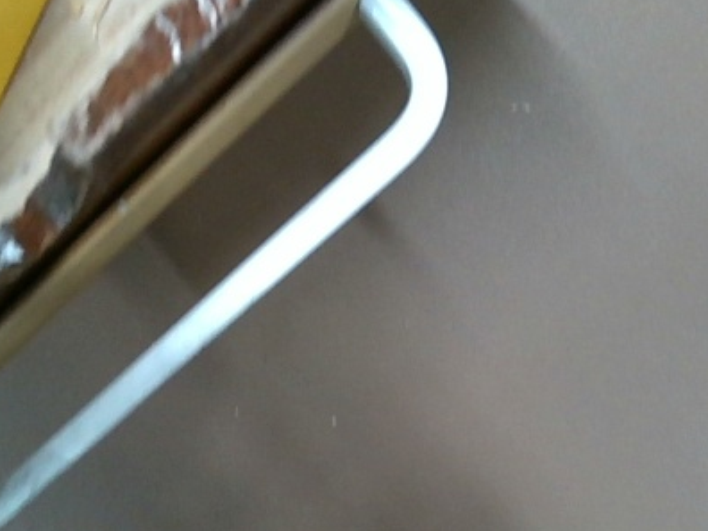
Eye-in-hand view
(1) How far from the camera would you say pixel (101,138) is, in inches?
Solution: 4.4 inches.
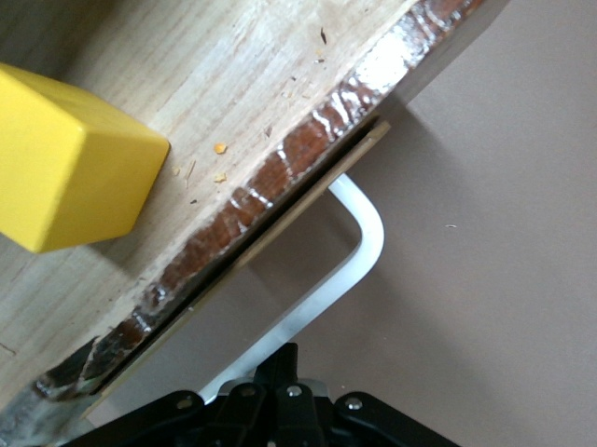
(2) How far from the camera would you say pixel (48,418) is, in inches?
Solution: 4.6 inches.
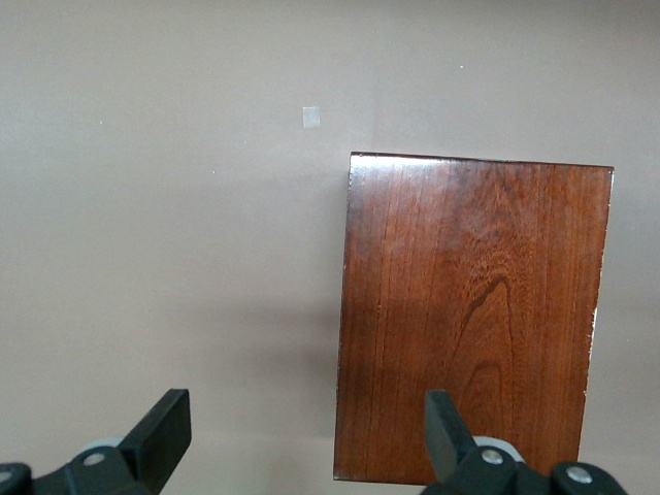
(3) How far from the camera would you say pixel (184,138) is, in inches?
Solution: 23.5 inches.
